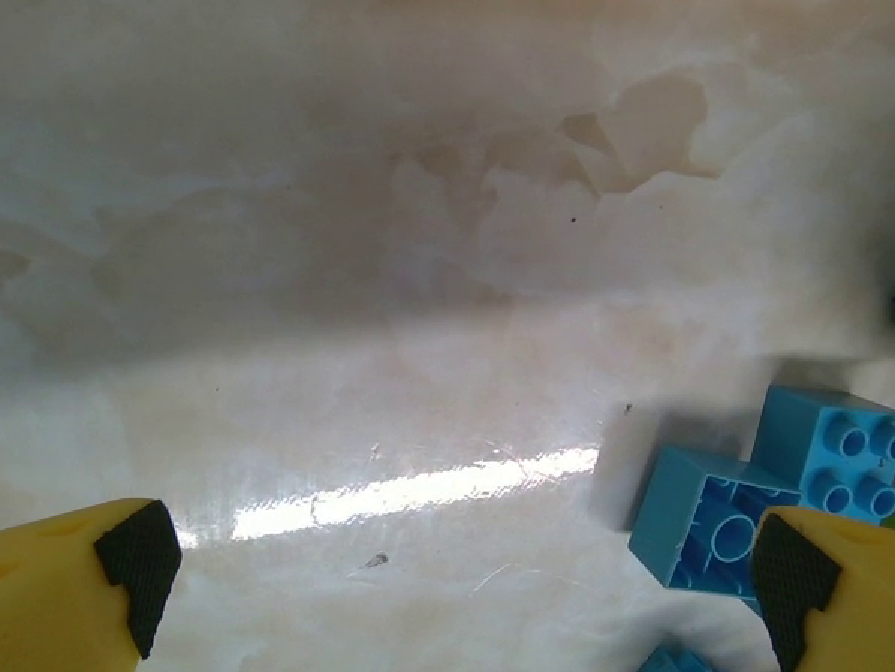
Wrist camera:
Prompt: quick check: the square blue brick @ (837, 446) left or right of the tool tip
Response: right

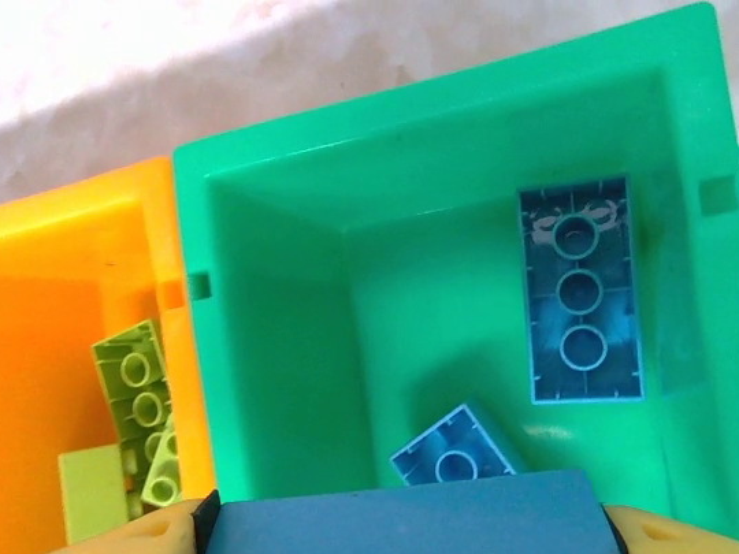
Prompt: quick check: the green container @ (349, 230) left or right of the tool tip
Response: left

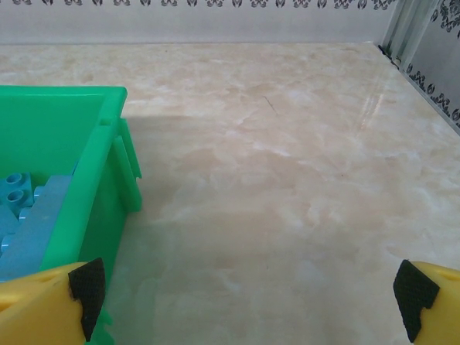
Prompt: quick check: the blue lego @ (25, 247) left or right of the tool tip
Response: left

